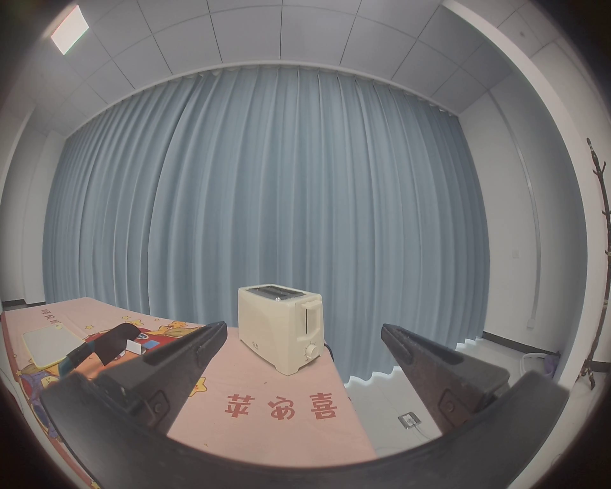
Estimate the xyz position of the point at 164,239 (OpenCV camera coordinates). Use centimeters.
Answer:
(-99.3, -3.6, 93.9)

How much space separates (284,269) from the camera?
1.024 metres

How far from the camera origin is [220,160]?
1.011 metres

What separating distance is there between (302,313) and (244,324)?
0.184m

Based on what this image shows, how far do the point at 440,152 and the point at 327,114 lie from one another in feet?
3.903

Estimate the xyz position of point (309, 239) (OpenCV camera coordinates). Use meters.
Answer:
(0.019, -0.031, 1.057)

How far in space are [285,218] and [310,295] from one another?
2.404 feet

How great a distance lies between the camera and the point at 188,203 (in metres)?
0.983

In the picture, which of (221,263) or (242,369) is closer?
(242,369)

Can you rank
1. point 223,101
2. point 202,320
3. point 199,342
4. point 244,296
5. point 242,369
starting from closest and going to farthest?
point 199,342
point 242,369
point 244,296
point 202,320
point 223,101

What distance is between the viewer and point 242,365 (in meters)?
0.309

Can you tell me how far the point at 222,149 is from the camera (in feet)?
3.339

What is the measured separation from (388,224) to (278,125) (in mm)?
1107

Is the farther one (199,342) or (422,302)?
(422,302)

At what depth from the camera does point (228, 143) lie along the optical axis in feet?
3.365

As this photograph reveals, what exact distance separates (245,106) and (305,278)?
1.430 meters

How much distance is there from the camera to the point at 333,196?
3.562 ft

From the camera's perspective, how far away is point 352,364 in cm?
104.1

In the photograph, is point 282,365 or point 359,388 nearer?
point 282,365

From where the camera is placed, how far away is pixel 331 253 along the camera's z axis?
1.073 meters

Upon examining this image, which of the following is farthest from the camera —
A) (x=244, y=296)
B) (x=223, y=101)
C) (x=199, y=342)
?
(x=223, y=101)

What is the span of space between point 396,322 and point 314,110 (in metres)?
1.776

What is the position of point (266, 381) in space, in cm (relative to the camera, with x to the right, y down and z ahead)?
(-7.8, 27.1, 26.6)
